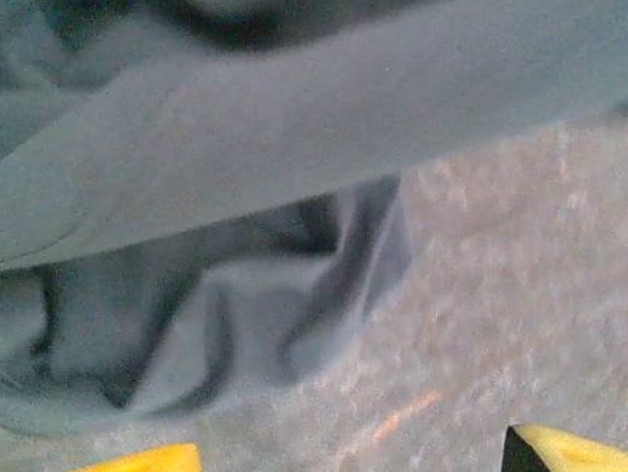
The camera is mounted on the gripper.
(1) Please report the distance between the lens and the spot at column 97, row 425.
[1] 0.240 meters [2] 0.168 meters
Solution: 1
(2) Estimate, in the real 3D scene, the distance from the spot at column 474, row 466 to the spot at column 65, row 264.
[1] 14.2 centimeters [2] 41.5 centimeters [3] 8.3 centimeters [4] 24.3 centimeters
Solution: 4
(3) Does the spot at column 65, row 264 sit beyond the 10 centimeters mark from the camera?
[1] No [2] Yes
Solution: 2
